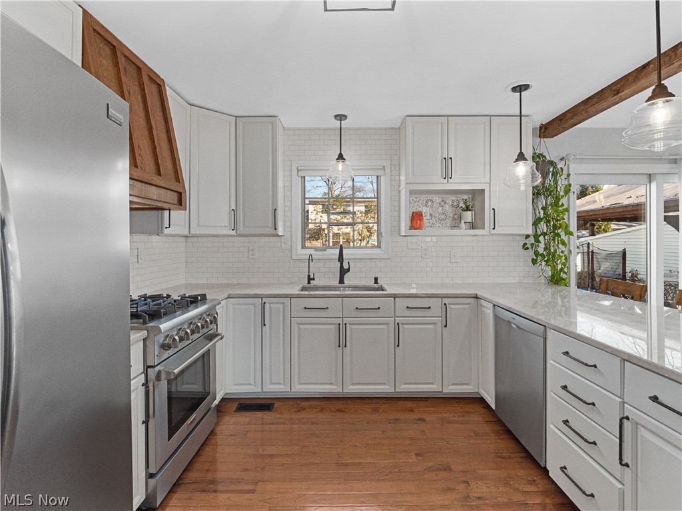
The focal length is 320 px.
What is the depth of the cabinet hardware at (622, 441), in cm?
122.5
